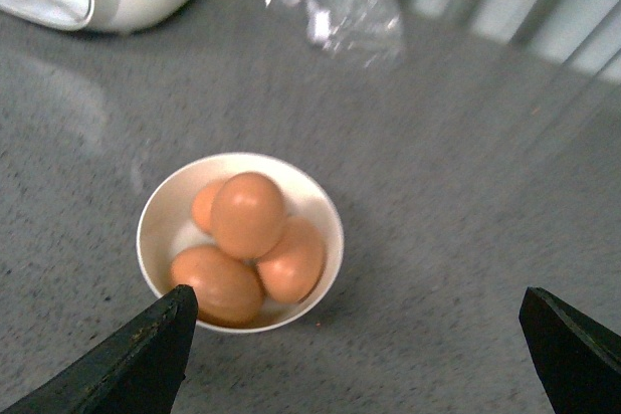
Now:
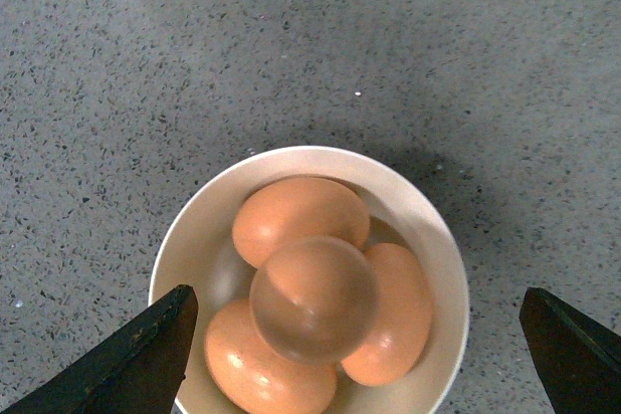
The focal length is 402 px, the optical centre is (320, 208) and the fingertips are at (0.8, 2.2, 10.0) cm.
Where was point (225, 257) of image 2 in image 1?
[185, 226]
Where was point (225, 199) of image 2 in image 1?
[188, 185]
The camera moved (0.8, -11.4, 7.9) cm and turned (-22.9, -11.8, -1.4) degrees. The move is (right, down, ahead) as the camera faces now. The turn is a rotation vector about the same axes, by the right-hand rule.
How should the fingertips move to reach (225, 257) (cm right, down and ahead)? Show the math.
Match in image 1: (185, 226)
Lens distortion: small
Without the rotation = (185, 226) rotated by (22.9, 11.8, 1.4) degrees = (269, 59)
Shift in y = 59 - 257 = -198 px
Pixels from centre = 59 - 208 = -149 px
Depth = (focal length * move down - pixels from centre * move ahead) / shift = (402 * (-11.4) - (-149) * 7.9) / (-198) = (-4582.8 - (-1177.1)) / (-198) = -3405.7 / (-198) = 17.2 cm
Right of the camera = (x - centre x) * depth / focal length = (225 - 320) * 17.2 / 402 = -4.1 cm
Down from the camera = (y - centre y) * depth / focal length = (257 - 208) * 17.2 / 402 = 2.1 cm
From the fingertips = (right, down, depth) - fingertips = (-4.1, 2.1, 17.2) - (0.8, 2.2, 10.0) = (-4.9, -0.1, 7.2) cm
Between the fingers? no
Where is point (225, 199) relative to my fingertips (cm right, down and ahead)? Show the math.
Match in image 1: (188, 185)
Lens distortion: small
Without the rotation = (188, 185) rotated by (22.9, 11.8, 1.4) degrees = (269, 13)
Shift in y = 13 - 199 = -186 px
Pixels from centre = 13 - 208 = -195 px
Depth = (focal length * move down - pixels from centre * move ahead) / shift = (402 * (-11.4) - (-195) * 7.9) / (-186) = (-4582.8 - (-1540.5)) / (-186) = -3042.3 / (-186) = 16.4 cm
Right of the camera = (x - centre x) * depth / focal length = (225 - 320) * 16.4 / 402 = -3.9 cm
Down from the camera = (y - centre y) * depth / focal length = (199 - 208) * 16.4 / 402 = -0.4 cm
From the fingertips = (right, down, depth) - fingertips = (-3.9, -0.4, 16.4) - (0.8, 2.2, 10.0) = (-4.7, -2.6, 6.4) cm
Between the fingers? no
